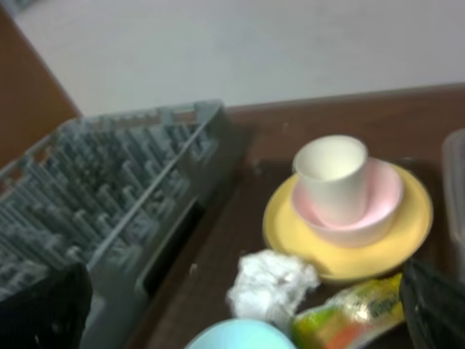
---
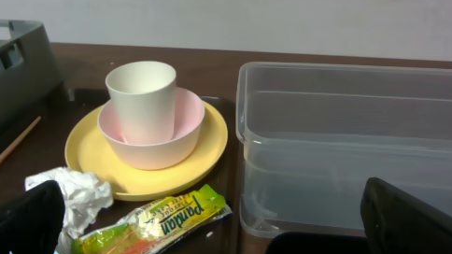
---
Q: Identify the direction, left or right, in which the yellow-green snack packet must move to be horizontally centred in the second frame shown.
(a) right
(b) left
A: (a)
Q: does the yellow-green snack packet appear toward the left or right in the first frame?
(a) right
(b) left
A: (a)
